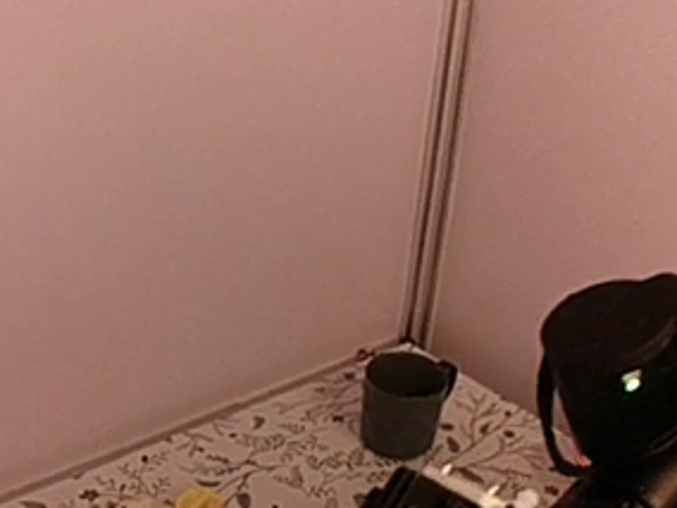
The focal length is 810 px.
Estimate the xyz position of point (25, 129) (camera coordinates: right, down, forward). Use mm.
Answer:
(-266, -108, 653)

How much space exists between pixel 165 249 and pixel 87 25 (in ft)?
0.800

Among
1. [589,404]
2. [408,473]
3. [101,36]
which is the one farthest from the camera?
[101,36]

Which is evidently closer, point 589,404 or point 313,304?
point 589,404

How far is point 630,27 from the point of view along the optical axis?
2.666ft

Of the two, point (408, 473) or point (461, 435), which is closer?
point (408, 473)

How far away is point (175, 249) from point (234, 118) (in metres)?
0.145

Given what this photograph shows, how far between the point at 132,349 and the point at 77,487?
0.152 meters

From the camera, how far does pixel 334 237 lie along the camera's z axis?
96.7cm

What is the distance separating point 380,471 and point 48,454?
13.68 inches

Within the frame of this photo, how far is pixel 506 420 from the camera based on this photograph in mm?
942

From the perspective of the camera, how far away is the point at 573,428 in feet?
1.043

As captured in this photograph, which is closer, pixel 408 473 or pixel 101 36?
pixel 408 473

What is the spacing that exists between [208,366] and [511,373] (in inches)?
15.73

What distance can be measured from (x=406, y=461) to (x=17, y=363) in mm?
418

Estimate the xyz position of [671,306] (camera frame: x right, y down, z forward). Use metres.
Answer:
(0.134, 0.020, 0.309)

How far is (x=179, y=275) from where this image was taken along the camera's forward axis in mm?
826

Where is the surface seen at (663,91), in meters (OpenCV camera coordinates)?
(0.341, -0.174, 0.801)

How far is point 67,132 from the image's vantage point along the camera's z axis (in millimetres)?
684

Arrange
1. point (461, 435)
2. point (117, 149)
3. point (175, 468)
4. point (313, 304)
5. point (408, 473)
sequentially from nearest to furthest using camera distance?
point (408, 473) < point (117, 149) < point (175, 468) < point (461, 435) < point (313, 304)

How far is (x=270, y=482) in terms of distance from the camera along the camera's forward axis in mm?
801

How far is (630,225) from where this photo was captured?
2.834ft

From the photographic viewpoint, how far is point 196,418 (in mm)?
906
